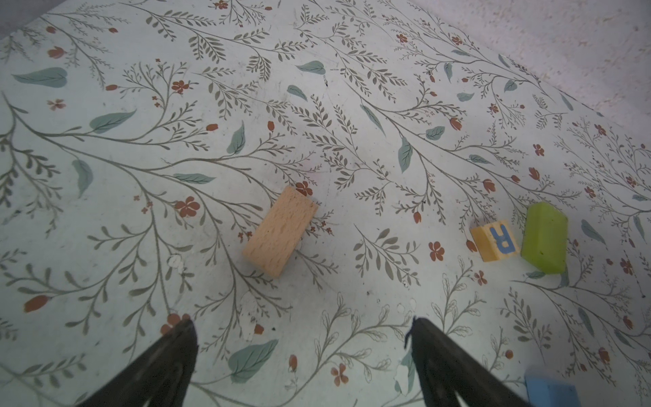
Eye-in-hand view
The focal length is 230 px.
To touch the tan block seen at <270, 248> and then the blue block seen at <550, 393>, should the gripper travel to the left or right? right
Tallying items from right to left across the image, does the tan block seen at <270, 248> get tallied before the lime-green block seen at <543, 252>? no
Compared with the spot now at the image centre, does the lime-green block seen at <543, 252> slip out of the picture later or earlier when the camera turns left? earlier
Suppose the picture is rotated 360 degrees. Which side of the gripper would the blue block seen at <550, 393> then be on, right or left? right
